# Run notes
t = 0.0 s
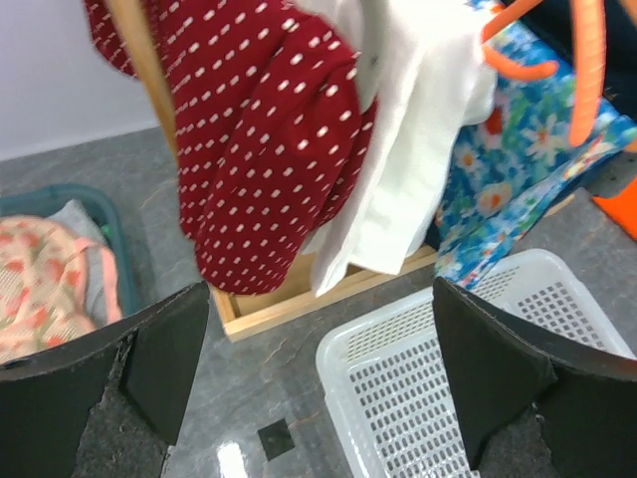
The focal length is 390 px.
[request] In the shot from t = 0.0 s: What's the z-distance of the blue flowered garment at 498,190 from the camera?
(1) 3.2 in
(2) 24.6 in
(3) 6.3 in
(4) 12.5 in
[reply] 4
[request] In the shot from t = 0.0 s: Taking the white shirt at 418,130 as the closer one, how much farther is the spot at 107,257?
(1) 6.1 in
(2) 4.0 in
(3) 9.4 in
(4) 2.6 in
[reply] 3
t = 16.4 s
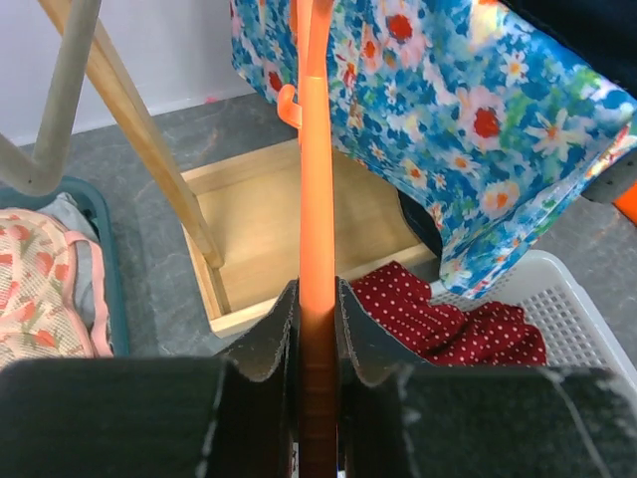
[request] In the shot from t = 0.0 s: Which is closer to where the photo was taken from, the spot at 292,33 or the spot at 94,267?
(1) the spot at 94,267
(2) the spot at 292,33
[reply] 2
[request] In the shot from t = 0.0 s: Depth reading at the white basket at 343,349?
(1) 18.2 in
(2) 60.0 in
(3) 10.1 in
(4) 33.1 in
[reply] 1
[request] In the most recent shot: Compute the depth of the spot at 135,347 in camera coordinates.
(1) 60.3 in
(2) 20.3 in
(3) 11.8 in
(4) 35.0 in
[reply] 2
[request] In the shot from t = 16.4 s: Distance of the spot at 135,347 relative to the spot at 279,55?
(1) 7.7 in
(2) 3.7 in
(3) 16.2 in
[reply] 3
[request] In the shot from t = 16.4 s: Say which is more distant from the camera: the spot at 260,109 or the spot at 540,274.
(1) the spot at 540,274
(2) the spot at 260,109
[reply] 2
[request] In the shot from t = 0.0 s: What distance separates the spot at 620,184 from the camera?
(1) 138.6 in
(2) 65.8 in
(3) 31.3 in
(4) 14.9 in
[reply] 4
